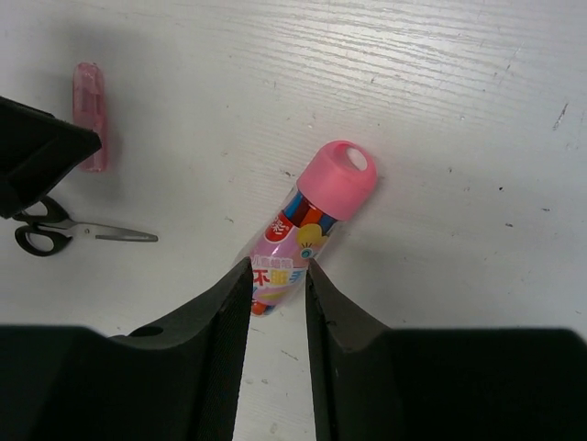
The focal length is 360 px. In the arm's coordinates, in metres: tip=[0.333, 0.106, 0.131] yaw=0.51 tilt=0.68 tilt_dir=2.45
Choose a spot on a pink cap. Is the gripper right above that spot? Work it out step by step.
Pink cap: at (335, 181)
Going straight down, the gripper lands at: (321, 220)
Offset right in the picture ≈ 0.008 m
Offset up in the picture ≈ 0.025 m
Picture right, in the arm's axes = (cos(yaw), sin(yaw)) = (cos(0.51), sin(0.51)) = (0.873, 0.488)
Picture up, in the arm's axes = (-sin(yaw), cos(yaw)) = (-0.488, 0.873)
Move = offset right · picture right + offset up · picture up = 0.008 · (0.873, 0.488) + 0.025 · (-0.488, 0.873) = (-0.005, 0.026) m
Target = tip + move = (0.333, 0.106) + (-0.005, 0.026) = (0.328, 0.132) m
Length of the move = √((-0.005)² + 0.026²) = 0.026 m
Lined up (within 0.02 m)? 0.026 ≥ 0.02, so no
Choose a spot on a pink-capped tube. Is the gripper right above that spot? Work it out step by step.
Pink-capped tube: at (88, 78)
Going straight down, the gripper lands at: (321, 220)
Offset right in the picture ≈ -0.194 m
Offset up in the picture ≈ 0.094 m
Picture right, in the arm's axes = (cos(yaw), sin(yaw)) = (cos(0.51), sin(0.51)) = (0.873, 0.488)
Picture up, in the arm's axes = (-sin(yaw), cos(yaw)) = (-0.488, 0.873)
Move = offset right · picture right + offset up · picture up = -0.194 · (0.873, 0.488) + 0.094 · (-0.488, 0.873) = (-0.215, -0.013) m
Target = tip + move = (0.333, 0.106) + (-0.215, -0.013) = (0.118, 0.093) m
Length of the move = √((-0.215)² + (-0.013)²) = 0.215 m
Lined up (within 0.02 m)? 0.215 ≥ 0.02, so no
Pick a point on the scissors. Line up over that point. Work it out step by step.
Scissors: at (53, 225)
Going straight down, the gripper lands at: (321, 220)
Offset right in the picture ≈ -0.265 m
Offset up in the picture ≈ -0.033 m
Picture right, in the arm's axes = (cos(yaw), sin(yaw)) = (cos(0.51), sin(0.51)) = (0.873, 0.488)
Picture up, in the arm's axes = (-sin(yaw), cos(yaw)) = (-0.488, 0.873)
Move = offset right · picture right + offset up · picture up = -0.265 · (0.873, 0.488) + (-0.033) · (-0.488, 0.873) = (-0.215, -0.158) m
Target = tip + move = (0.333, 0.106) + (-0.215, -0.158) = (0.118, -0.052) m
Length of the move = √((-0.215)² + (-0.158)²) = 0.267 m
Lined up to begin with (within 0.02 m)? 0.267 ≥ 0.02, so no
